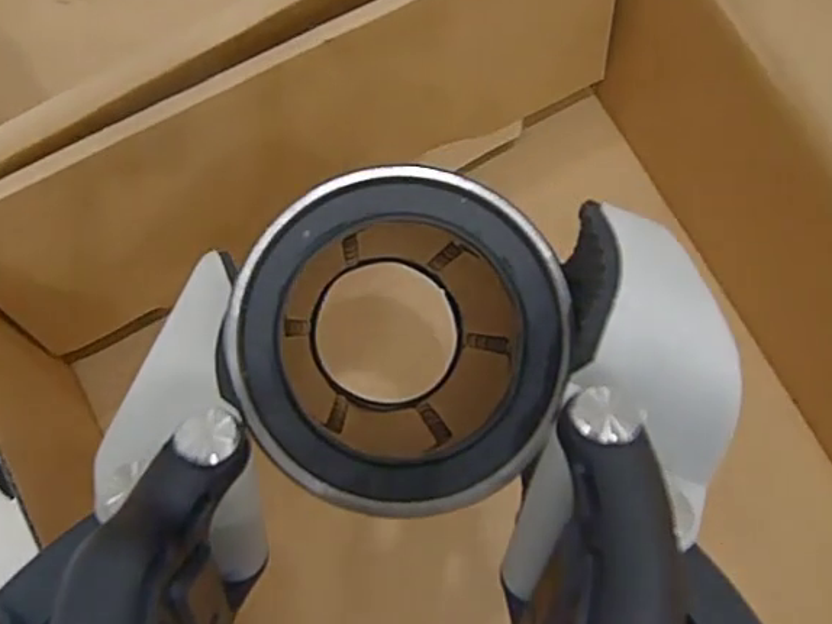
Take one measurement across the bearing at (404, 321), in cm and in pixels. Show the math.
Physical size ≈ 5.1 cm
Endpoints: (346, 508), (452, 172)
Size in pixels = √((452 - 346)² + (508 - 172)²) = 352 px
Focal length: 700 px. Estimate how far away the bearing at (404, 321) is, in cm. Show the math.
Depth = focal length × physical size / size in pixels = 700 × 5.1 / 352 = 10.1 cm
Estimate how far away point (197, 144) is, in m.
0.177
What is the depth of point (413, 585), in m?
0.207
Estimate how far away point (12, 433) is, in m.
0.161
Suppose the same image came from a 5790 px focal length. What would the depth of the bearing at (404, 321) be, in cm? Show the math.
Depth = focal length × physical size / size in pixels = 5790 × 5.1 / 352 = 83.9 cm
